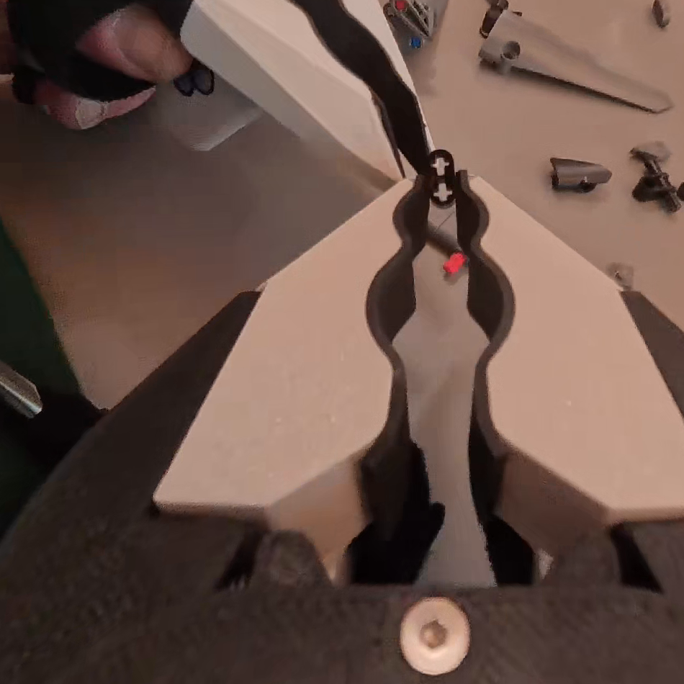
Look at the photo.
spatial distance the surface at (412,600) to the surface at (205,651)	1.7 cm.
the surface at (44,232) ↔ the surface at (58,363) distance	5.6 cm.
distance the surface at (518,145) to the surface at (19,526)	20.7 cm.
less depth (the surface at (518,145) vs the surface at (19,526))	The surface at (19,526).
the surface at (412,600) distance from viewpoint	5.7 cm.
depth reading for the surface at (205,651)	5.7 cm.
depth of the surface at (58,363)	19.5 cm.
